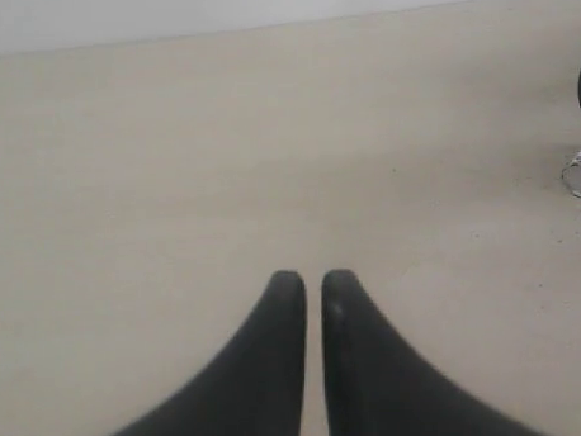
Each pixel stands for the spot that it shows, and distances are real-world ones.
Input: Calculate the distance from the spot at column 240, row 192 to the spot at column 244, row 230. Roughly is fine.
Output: 35 millimetres.
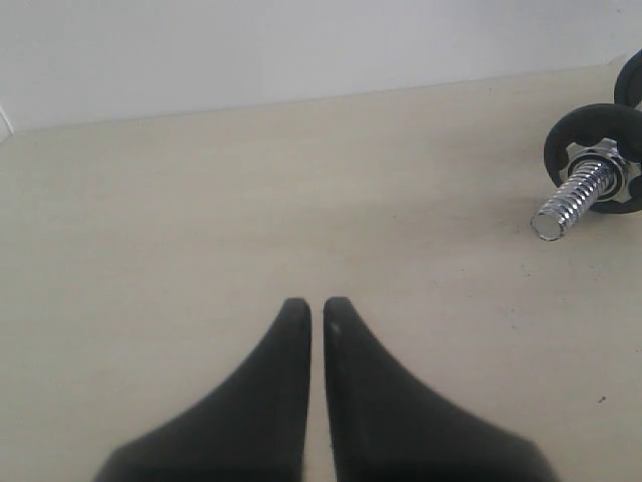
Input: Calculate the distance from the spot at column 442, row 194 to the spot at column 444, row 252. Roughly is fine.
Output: 71 millimetres.
